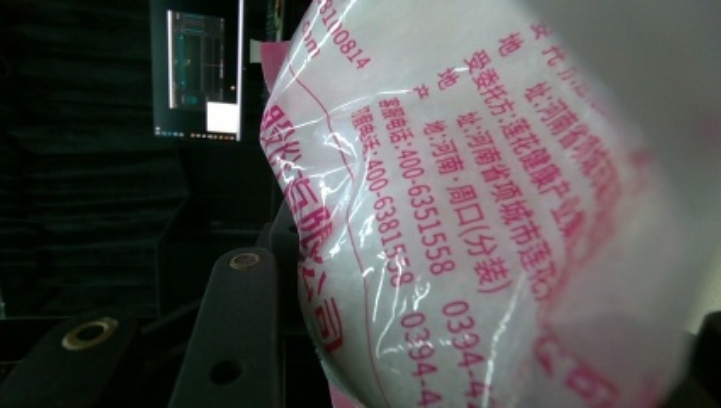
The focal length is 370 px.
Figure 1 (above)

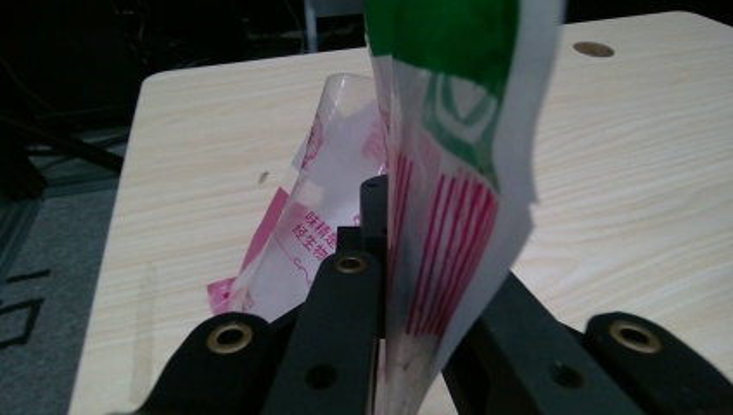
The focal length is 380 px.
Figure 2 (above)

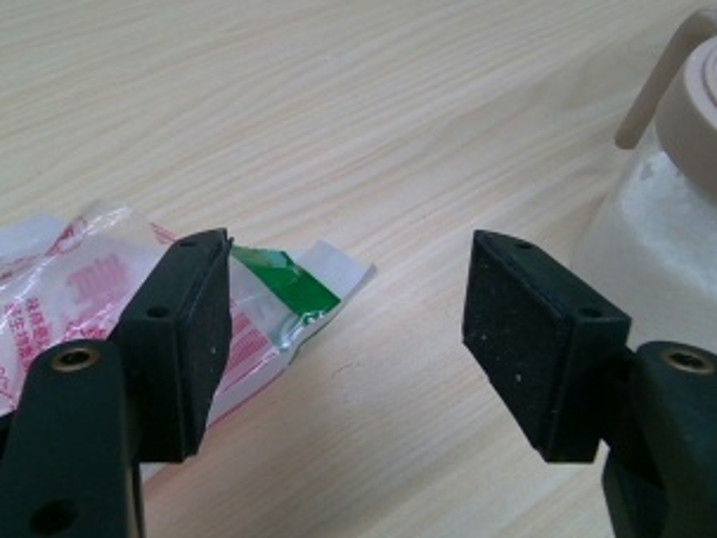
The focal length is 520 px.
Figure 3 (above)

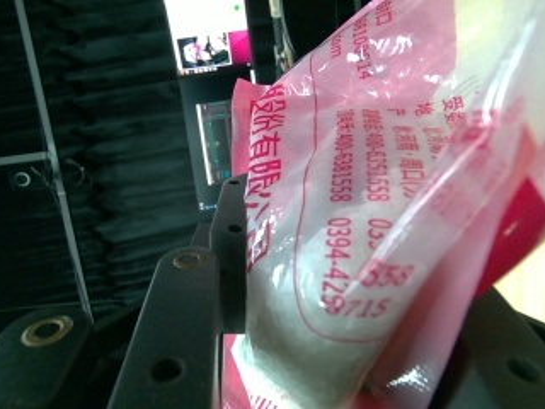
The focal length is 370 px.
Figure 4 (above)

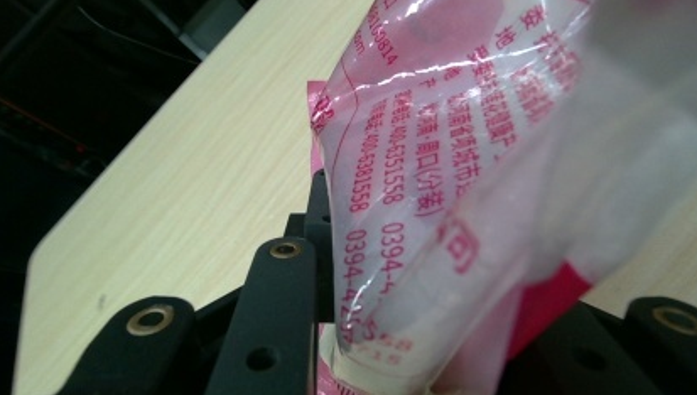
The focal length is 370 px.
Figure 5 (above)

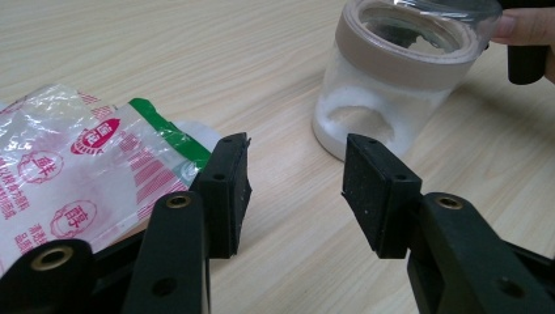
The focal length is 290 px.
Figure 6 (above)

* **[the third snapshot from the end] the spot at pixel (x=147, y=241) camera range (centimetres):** 338
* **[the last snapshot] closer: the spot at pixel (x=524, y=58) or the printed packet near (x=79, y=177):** printed packet near (x=79, y=177)
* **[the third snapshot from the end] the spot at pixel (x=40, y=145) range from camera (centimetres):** 329
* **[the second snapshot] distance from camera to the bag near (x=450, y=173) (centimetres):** 6
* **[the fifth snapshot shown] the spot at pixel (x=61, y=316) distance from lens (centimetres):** 34
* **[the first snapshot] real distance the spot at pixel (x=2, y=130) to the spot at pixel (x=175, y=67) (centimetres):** 146
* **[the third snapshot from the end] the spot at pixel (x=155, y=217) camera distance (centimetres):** 331
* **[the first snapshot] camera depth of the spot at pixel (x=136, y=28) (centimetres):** 256
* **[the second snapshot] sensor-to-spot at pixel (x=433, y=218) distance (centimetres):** 6
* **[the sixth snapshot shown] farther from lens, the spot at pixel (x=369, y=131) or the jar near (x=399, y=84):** spot at pixel (x=369, y=131)
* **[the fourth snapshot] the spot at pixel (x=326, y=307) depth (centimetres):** 7
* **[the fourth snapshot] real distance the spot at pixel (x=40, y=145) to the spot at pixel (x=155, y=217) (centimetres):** 122
